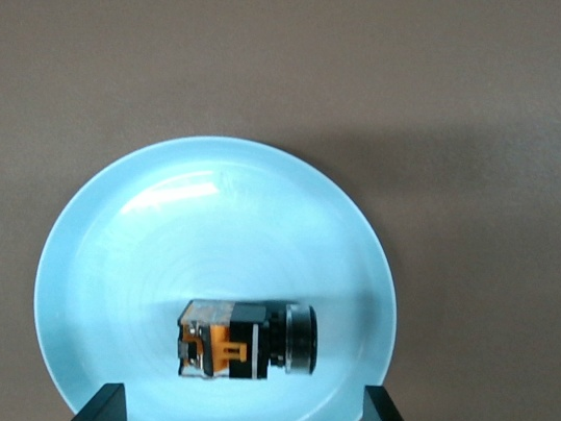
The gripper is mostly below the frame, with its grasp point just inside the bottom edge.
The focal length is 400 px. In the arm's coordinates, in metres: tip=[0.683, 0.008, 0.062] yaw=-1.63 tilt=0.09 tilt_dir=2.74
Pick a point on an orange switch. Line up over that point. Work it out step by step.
Orange switch: pixel (247, 341)
Going straight down, the gripper lands at: (249, 377)
Offset right in the picture ≈ -0.001 m
Offset up in the picture ≈ 0.018 m
Picture right, in the arm's axes = (cos(yaw), sin(yaw)) = (cos(-1.63), sin(-1.63)) = (-0.059, -0.998)
Picture up, in the arm's axes = (-sin(yaw), cos(yaw)) = (0.998, -0.059)
Move = offset right × picture right + offset up × picture up = -0.001 × (-0.059, -0.998) + 0.018 × (0.998, -0.059) = (0.018, 0.000) m
New position = tip + move = (0.683, 0.008) + (0.018, 0.000) = (0.701, 0.008) m
Length of the move = √(0.018² + 0.000²) = 0.018 m
Lined up before moving (within 0.02 m)? 0.018 < 0.02, so yes
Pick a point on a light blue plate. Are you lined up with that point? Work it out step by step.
Light blue plate: pixel (214, 177)
Going straight down, the gripper lands at: (249, 377)
Offset right in the picture ≈ -0.017 m
Offset up in the picture ≈ 0.093 m
Picture right, in the arm's axes = (cos(yaw), sin(yaw)) = (cos(-1.63), sin(-1.63)) = (-0.059, -0.998)
Picture up, in the arm's axes = (-sin(yaw), cos(yaw)) = (0.998, -0.059)
Move = offset right × picture right + offset up × picture up = -0.017 × (-0.059, -0.998) + 0.093 × (0.998, -0.059) = (0.094, 0.011) m
New position = tip + move = (0.683, 0.008) + (0.094, 0.011) = (0.777, 0.019) m
Length of the move = √(0.094² + 0.011²) = 0.095 m
Lined up (within 0.02 m)? 0.095 ≥ 0.02, so no
